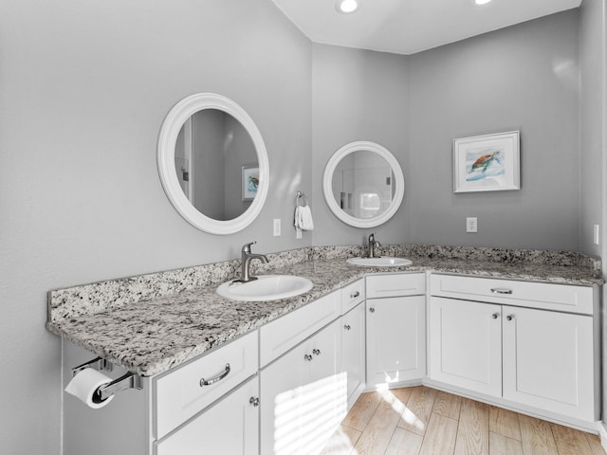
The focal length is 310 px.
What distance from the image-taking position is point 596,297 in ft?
5.41

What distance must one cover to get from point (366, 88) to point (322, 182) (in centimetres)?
90

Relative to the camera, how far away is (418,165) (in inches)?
108

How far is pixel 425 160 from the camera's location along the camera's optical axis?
2.71 m

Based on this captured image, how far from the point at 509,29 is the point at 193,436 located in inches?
124

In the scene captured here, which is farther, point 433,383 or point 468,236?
point 468,236

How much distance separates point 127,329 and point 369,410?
1.56 metres

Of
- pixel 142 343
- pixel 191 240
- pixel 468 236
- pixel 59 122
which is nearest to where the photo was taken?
pixel 142 343

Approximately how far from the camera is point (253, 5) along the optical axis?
1918 mm

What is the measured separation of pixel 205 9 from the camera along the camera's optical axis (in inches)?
62.6

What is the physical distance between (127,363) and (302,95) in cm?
219

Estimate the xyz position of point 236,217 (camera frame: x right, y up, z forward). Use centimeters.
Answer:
(-38, 6, 177)

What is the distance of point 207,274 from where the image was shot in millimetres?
1569

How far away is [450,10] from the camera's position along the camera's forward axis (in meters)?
2.20

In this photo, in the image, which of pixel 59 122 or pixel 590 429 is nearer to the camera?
pixel 59 122

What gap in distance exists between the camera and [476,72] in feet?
8.17

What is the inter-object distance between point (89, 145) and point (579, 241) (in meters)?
2.85

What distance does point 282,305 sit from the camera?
3.99 ft

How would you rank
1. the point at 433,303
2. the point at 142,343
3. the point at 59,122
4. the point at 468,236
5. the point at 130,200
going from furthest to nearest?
the point at 468,236, the point at 433,303, the point at 130,200, the point at 59,122, the point at 142,343

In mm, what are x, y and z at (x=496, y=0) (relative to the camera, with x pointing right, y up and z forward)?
(1292, 1520, 2098)

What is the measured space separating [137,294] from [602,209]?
230 cm

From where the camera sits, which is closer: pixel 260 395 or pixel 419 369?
pixel 260 395

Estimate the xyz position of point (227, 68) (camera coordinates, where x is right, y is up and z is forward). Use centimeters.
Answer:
(-42, 88, 173)
